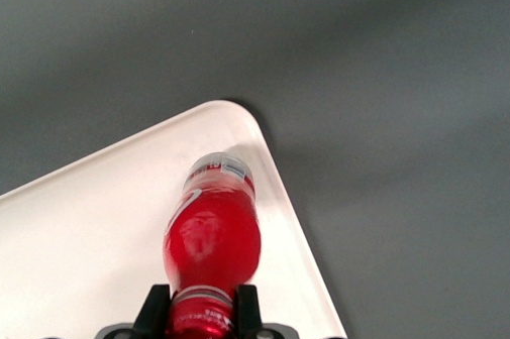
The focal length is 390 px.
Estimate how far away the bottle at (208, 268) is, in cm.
17.8
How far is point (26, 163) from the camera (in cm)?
34.1
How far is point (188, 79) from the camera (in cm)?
31.7
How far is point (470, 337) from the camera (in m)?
0.336
